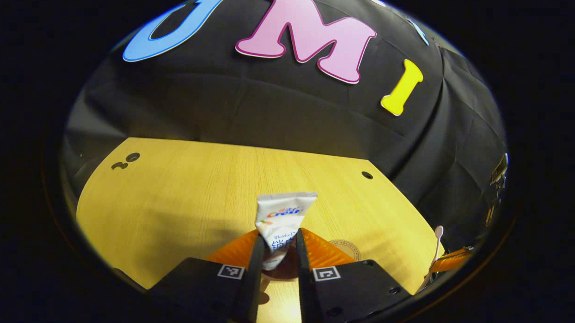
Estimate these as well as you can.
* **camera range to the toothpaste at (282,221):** 112 millimetres
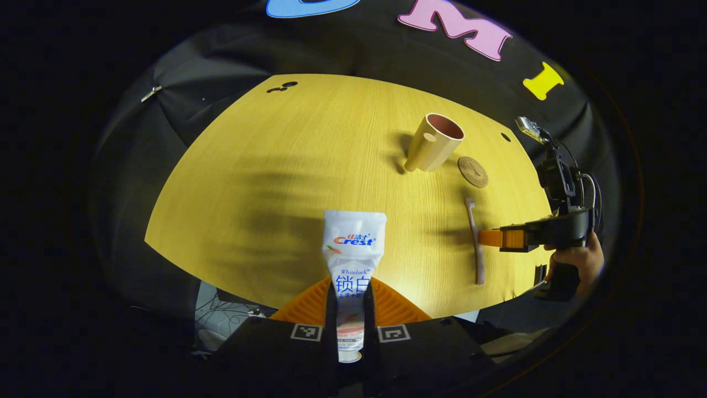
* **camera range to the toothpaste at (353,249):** 124 millimetres
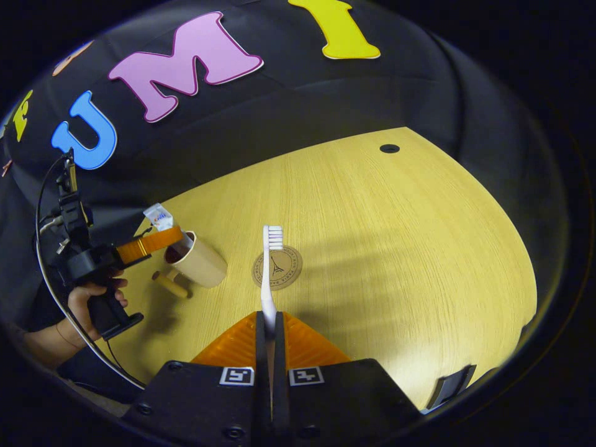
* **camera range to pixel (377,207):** 333 millimetres
